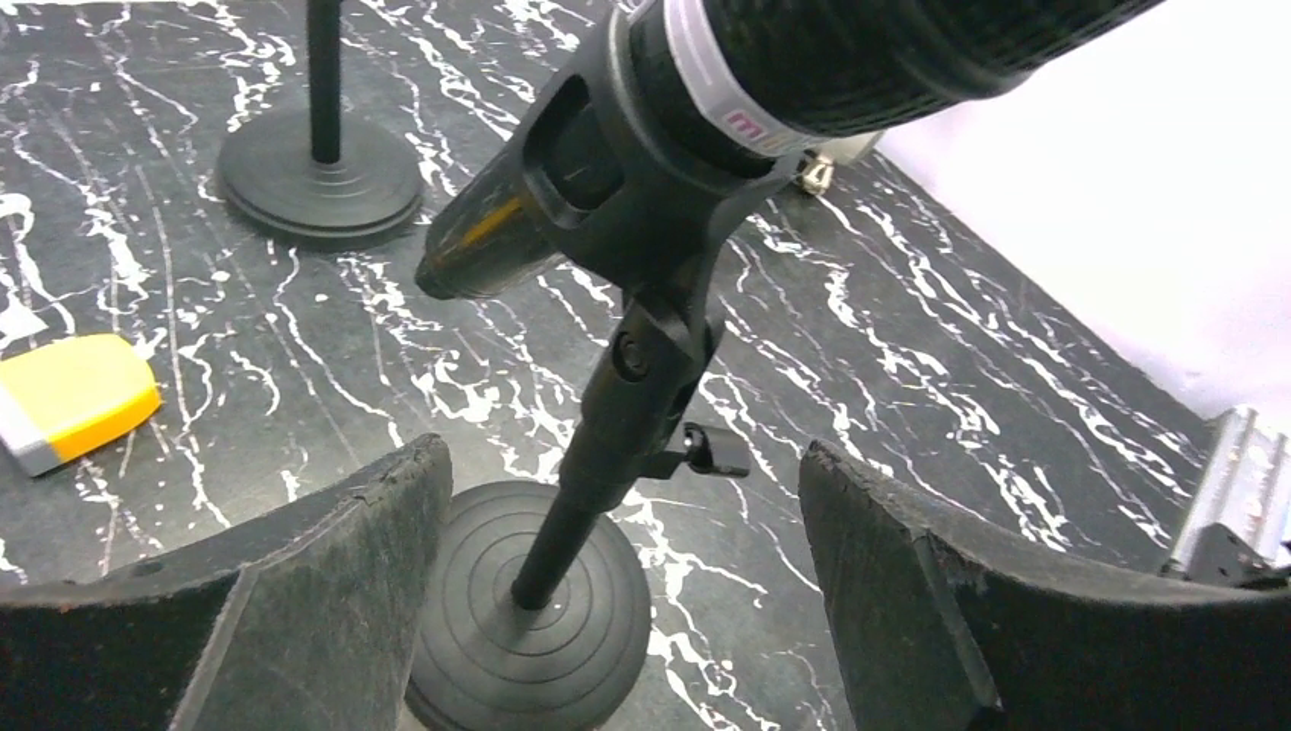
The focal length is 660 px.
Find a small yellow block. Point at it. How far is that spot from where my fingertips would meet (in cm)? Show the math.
Where the fingertips would meet: at (622, 450), depth ≈ 14.9 cm
Small yellow block: at (78, 387), depth ≈ 25.8 cm
Forward = object depth − fingertip depth = 25.8 − 14.9 = 10.9 cm
Right of the fingertips ≈ -21.8 cm
Down from the fingertips ≈ -1.2 cm
Straight-line distance = √(forward² + right² + down²) = √(10.9² + (-21.8)² + (-1.2)²) = 24.4 cm
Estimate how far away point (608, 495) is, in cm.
18.1
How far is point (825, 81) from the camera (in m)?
0.083
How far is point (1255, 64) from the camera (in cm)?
49.8
